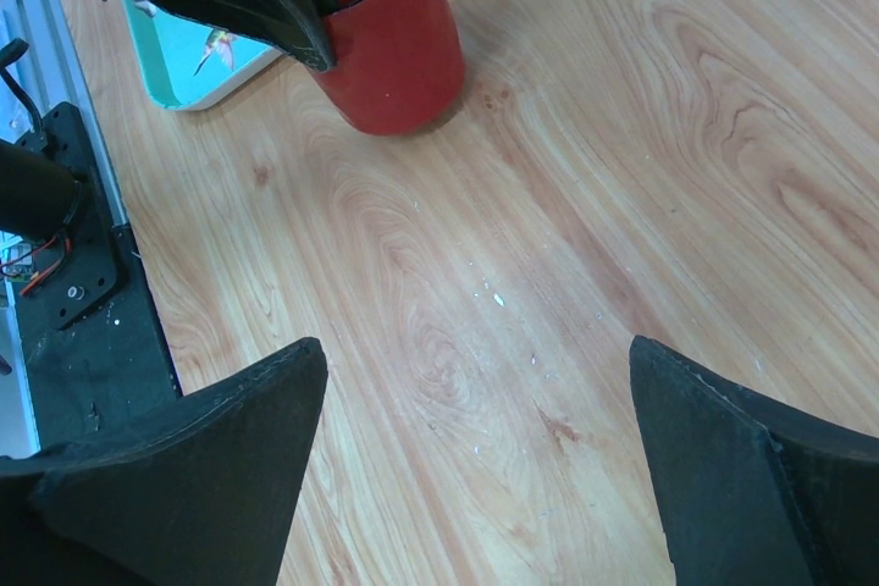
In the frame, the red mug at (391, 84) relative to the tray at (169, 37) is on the right.
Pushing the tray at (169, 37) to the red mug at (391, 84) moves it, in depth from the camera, closer
